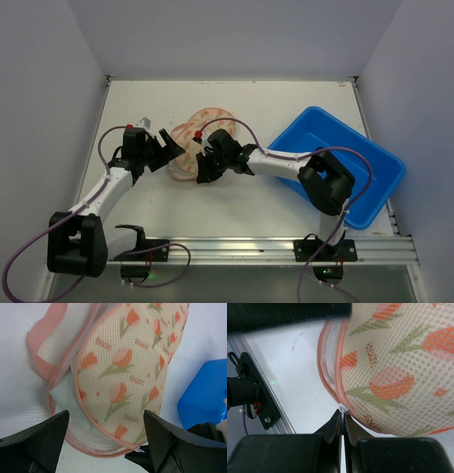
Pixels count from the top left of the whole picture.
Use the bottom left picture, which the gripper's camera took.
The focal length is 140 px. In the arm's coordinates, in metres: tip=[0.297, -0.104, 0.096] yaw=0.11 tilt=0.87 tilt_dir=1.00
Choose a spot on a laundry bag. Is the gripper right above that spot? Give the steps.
Laundry bag: at (127, 373)
Spot straight below the gripper: (97, 406)
Gap right in the picture ≈ 0.040 m
Gap up in the picture ≈ 0.038 m
Picture right, in the arm's axes = (cos(yaw), sin(yaw)) = (cos(0.11), sin(0.11)) = (0.994, 0.110)
Picture up, in the arm's axes = (-sin(yaw), cos(yaw)) = (-0.110, 0.994)
Move = gap right * picture right + gap up * picture up = 0.040 * (0.994, 0.110) + 0.038 * (-0.110, 0.994) = (0.036, 0.042) m
Goal = tip + move = (0.297, -0.104) + (0.036, 0.042) = (0.333, -0.062) m
Length of the move = sqrt(0.036^2 + 0.042^2) = 0.055 m
Lined up (within 0.02 m)? 0.055 >= 0.02, so no
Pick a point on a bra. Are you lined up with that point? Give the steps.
Bra: at (81, 440)
Spot straight below the gripper: (97, 406)
Gap right in the picture ≈ -0.011 m
Gap up in the picture ≈ -0.053 m
Picture right, in the arm's axes = (cos(yaw), sin(yaw)) = (cos(0.11), sin(0.11)) = (0.994, 0.110)
Picture up, in the arm's axes = (-sin(yaw), cos(yaw)) = (-0.110, 0.994)
Move = gap right * picture right + gap up * picture up = -0.011 * (0.994, 0.110) + (-0.053) * (-0.110, 0.994) = (-0.005, -0.054) m
Goal = tip + move = (0.297, -0.104) + (-0.005, -0.054) = (0.292, -0.158) m
Length of the move = sqrt((-0.005)^2 + (-0.054)^2) = 0.054 m
Lined up (within 0.02 m)? 0.054 >= 0.02, so no
